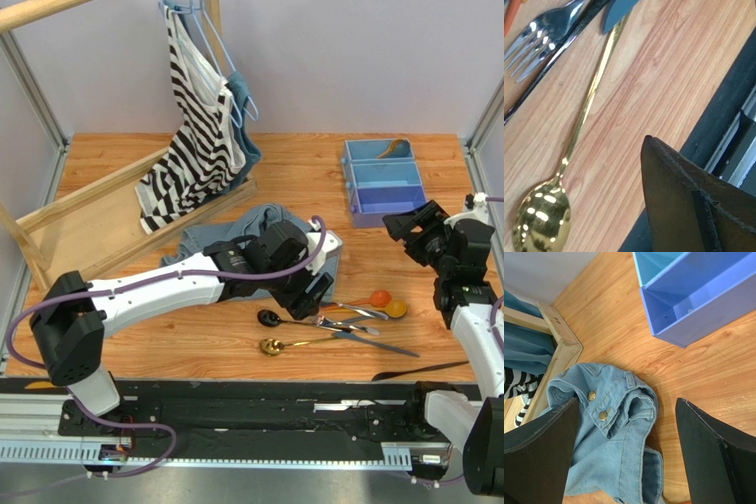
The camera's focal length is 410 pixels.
Question: Range to the gold spoon @ x=541, y=220?
Answer: 10.4 in.

Question: Find the distance between the point at x=557, y=113 and the camera.
Answer: 10.9 in.

Question: Is the point at x=562, y=196 more distant from the camera than 5.6 in? Yes or no?
Answer: Yes.

Question: does the camera sit more than 5 in from the point at x=590, y=14
Yes or no?
Answer: Yes.

